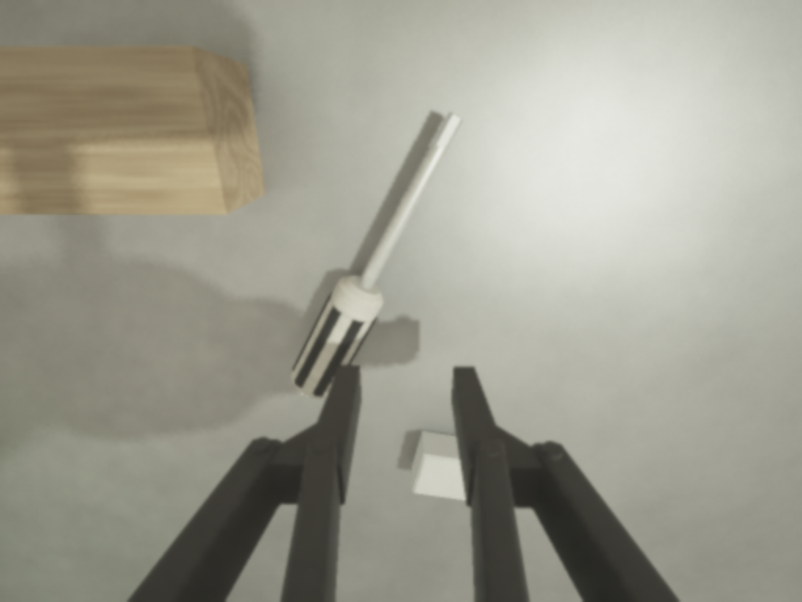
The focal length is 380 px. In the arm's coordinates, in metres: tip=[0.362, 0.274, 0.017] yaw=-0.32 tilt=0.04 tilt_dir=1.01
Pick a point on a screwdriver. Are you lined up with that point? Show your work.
Screwdriver: pixel (359, 293)
Going straight down, the gripper lands at: (406, 334)
Offset right in the image ≈ -0.016 m
Offset up in the image ≈ 0.026 m
Image right, in the arm's axes = (cos(yaw), sin(yaw)) = (cos(-0.32), sin(-0.32)) = (0.949, -0.315)
Image up, in the arm's axes = (-sin(yaw), cos(yaw)) = (0.315, 0.949)
Move = offset right × image right + offset up × image up = -0.016 × (0.949, -0.315) + 0.026 × (0.315, 0.949) = (-0.007, 0.030) m
New position = tip + move = (0.362, 0.274) + (-0.007, 0.030) = (0.355, 0.304) m
Distance to move = √((-0.007)² + 0.030²) = 0.031 m
Lined up (within 0.02 m)? 0.031 ≥ 0.02, so no
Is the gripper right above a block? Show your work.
Block: pixel (437, 467)
Going straight down, the gripper lands at: (406, 334)
Offset right in the image ≈ 0.015 m
Offset up in the image ≈ -0.059 m
Image right, in the arm's axes = (cos(yaw), sin(yaw)) = (cos(-0.32), sin(-0.32)) = (0.949, -0.315)
Image up, in the arm's axes = (-sin(yaw), cos(yaw)) = (0.315, 0.949)
Move = offset right × image right + offset up × image up = 0.015 × (0.949, -0.315) + (-0.059) × (0.315, 0.949) = (-0.004, -0.061) m
New position = tip + move = (0.362, 0.274) + (-0.004, -0.061) = (0.358, 0.213) m
Distance to move = √((-0.004)² + (-0.061)²) = 0.061 m
Lined up (within 0.02 m)? 0.061 ≥ 0.02, so no
